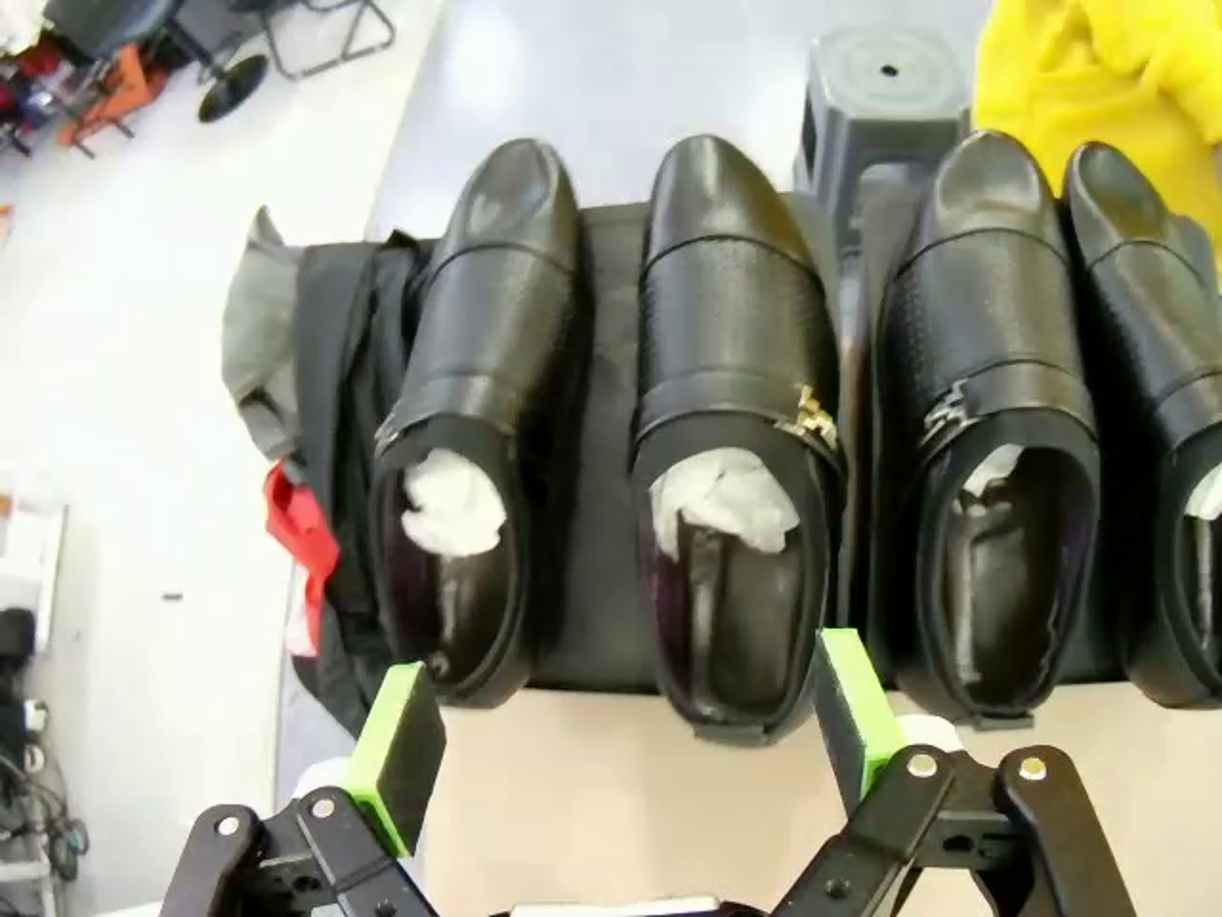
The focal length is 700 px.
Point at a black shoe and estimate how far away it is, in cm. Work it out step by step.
Pixel: (736, 325)
Edges: (634, 439), (837, 439)
Apparent size = 837 - 634 = 203 px
Physical size ≈ 7.3 cm
Depth = focal length · physical size / apparent size = 700 · 7.3 / 203 = 25.2 cm
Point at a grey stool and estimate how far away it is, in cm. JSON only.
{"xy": [884, 90], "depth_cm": 101.5}
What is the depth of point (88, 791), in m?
1.484
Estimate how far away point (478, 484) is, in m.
0.295
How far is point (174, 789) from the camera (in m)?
1.426
